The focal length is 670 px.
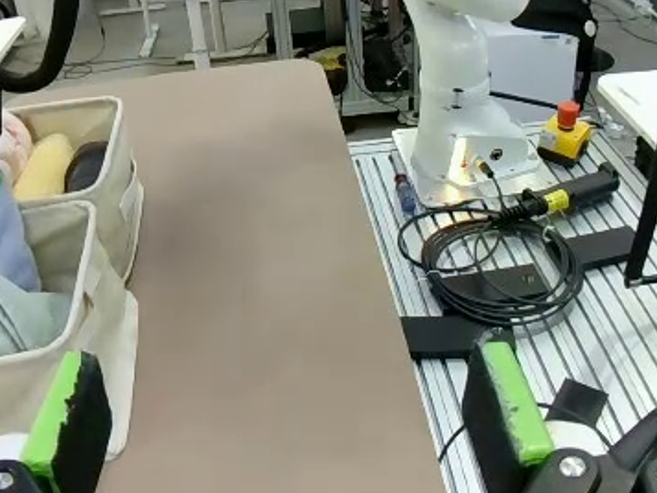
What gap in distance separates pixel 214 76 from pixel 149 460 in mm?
768

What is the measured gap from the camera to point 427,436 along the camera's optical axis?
1.846 feet

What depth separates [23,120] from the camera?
2.616 ft

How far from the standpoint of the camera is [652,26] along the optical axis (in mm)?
3804

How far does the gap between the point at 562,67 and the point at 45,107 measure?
6.796ft

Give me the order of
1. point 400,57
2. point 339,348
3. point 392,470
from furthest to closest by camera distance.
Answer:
point 400,57 → point 339,348 → point 392,470

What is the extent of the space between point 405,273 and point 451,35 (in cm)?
35.9

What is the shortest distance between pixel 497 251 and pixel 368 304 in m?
0.340

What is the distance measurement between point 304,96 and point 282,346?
0.535 m

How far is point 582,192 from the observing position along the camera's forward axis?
101.3 centimetres

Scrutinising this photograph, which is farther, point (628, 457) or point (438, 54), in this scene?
point (438, 54)

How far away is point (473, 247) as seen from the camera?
972 mm

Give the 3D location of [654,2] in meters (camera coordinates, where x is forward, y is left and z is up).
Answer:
(3.764, -2.146, 1.514)

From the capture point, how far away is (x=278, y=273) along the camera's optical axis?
0.732 meters

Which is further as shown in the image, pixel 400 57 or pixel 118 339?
pixel 400 57

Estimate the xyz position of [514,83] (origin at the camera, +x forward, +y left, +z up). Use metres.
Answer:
(2.426, -0.717, 0.607)

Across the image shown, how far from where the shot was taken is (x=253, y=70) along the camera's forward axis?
1.148 metres

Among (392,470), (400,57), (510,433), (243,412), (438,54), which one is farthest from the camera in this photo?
(400,57)

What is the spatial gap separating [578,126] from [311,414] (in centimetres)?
78.7

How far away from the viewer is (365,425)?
575 mm

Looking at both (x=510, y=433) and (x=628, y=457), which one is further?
(x=628, y=457)

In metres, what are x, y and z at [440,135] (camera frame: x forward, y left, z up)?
(1.046, -0.181, 0.175)

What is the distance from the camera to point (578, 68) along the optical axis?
2.497 meters
